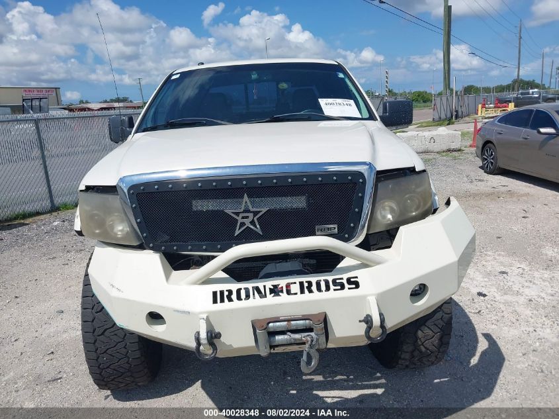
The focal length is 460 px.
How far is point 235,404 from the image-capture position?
9.14 feet

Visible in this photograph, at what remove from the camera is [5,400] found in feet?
9.60

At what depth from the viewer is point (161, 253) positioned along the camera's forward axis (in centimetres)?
233

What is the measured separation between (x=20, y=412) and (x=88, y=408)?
0.41 meters

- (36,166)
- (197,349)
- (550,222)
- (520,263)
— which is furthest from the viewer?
(36,166)

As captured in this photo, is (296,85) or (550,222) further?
(550,222)

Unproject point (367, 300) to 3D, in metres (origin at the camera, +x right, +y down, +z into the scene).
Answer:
(0.41, 0.42, 2.12)

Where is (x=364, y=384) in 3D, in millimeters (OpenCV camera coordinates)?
(536, 1106, 2908)

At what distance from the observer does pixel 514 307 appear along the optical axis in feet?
12.4

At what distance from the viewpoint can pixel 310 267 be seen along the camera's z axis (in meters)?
2.47

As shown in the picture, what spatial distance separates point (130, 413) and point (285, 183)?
1.71m

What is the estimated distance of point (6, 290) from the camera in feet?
15.5

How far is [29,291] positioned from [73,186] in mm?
4826

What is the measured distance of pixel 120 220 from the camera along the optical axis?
2.36 meters

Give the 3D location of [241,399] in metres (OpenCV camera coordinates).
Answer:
(-0.24, 1.17, 2.83)

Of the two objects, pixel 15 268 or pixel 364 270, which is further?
pixel 15 268

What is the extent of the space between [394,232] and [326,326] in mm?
719

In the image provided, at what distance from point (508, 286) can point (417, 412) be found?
6.83 ft

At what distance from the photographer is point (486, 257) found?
4.91m

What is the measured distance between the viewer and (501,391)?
2768 millimetres

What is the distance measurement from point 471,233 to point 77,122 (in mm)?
8638

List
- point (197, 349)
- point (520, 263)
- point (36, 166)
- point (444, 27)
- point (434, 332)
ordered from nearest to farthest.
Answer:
point (197, 349) → point (434, 332) → point (520, 263) → point (36, 166) → point (444, 27)

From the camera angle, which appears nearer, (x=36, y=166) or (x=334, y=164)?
(x=334, y=164)
